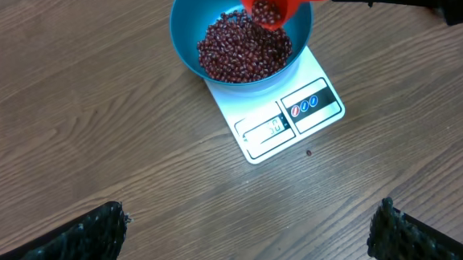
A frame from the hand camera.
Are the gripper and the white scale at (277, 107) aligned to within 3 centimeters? no
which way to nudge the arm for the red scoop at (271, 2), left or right right
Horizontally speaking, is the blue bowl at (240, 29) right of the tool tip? no
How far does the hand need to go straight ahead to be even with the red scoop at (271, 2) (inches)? 7.9 inches
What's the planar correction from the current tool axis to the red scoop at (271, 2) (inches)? right 0.7 inches, up 2.7 inches
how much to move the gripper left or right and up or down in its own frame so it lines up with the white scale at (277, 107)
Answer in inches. right 1.3 inches, down 2.6 inches
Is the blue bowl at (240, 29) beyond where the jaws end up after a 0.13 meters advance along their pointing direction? yes
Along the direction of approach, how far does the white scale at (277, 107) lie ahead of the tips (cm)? 26.4 centimeters
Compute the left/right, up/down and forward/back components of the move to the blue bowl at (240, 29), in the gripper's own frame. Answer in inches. left 0.7 inches, up 1.3 inches, forward 12.0 inches
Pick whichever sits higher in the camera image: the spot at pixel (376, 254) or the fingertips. the fingertips
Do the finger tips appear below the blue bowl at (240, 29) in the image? yes
